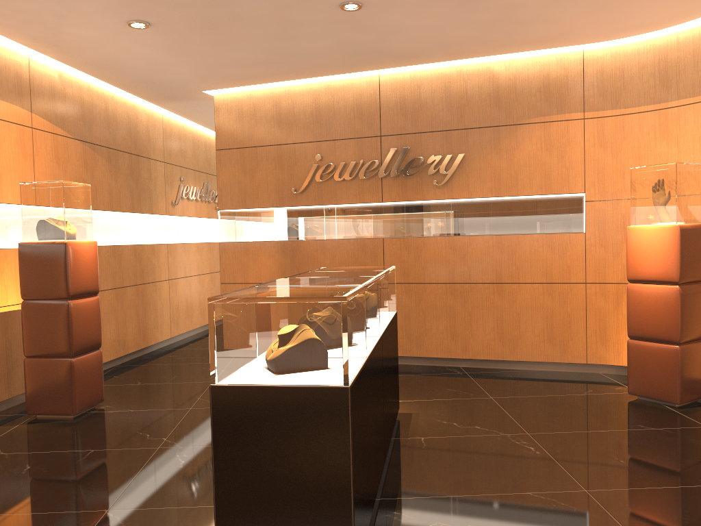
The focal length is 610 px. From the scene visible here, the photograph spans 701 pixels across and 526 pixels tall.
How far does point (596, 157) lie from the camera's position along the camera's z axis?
20.1 feet

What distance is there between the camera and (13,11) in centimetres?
477

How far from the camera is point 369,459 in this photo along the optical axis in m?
3.03

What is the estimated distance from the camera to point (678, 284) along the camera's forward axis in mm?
4901

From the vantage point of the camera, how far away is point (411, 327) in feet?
22.4

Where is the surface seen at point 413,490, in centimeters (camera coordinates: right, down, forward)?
(36, 131, 350)

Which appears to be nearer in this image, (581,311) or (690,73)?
(690,73)

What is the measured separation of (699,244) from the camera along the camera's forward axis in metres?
5.00

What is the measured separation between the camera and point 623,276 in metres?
6.05

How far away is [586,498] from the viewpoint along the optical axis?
3.32 metres

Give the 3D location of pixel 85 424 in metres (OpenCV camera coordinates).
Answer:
(-2.16, 1.32, 4.94)

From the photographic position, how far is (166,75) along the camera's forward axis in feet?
22.1

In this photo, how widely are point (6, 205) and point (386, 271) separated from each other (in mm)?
3630

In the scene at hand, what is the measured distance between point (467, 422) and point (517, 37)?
11.8ft

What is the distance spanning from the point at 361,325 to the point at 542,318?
4002 mm

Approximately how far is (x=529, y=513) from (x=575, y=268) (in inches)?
141

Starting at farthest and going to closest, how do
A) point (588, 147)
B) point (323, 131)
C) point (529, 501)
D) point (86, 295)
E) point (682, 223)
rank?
point (323, 131)
point (588, 147)
point (86, 295)
point (682, 223)
point (529, 501)

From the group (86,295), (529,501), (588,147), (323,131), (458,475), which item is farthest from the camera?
(323,131)

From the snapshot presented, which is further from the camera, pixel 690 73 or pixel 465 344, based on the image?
pixel 465 344

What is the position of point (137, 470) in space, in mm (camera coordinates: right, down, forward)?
(-1373, 1338, 3910)

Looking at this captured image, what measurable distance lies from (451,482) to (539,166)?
3810 millimetres

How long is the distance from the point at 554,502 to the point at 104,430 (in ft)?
11.1

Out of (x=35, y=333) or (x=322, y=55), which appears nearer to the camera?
(x=35, y=333)
